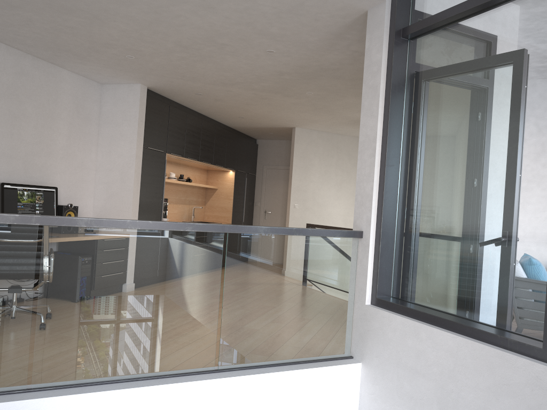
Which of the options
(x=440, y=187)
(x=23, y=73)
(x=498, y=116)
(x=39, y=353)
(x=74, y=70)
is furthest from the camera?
(x=74, y=70)

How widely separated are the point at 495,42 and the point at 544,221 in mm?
1044

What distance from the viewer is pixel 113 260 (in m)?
2.58

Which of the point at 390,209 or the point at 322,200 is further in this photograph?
the point at 322,200

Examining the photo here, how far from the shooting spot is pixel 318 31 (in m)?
3.92

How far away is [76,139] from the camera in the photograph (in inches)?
233

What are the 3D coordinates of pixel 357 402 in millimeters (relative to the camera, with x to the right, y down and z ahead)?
(576, 1355, 3243)

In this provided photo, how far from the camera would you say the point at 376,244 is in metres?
3.25

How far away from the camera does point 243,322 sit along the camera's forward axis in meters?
2.95

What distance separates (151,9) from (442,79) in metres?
2.26

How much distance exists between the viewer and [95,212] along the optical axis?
20.6 ft

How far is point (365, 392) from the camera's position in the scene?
3.20m

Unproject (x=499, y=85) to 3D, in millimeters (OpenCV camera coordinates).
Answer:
(1249, -662, 2615)

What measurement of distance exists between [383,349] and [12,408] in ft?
6.96

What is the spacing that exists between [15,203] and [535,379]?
4853 millimetres

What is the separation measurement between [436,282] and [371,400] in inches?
36.0

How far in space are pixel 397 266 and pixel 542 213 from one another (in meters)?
1.08

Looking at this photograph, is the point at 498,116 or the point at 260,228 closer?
the point at 498,116

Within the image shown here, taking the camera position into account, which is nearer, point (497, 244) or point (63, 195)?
point (497, 244)

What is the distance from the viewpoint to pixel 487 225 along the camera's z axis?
103 inches

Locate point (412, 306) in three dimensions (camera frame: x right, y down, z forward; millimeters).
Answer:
(877, 641, 2998)

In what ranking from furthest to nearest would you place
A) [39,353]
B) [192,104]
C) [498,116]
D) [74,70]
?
[192,104]
[74,70]
[498,116]
[39,353]

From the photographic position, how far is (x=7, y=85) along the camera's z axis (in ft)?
16.1
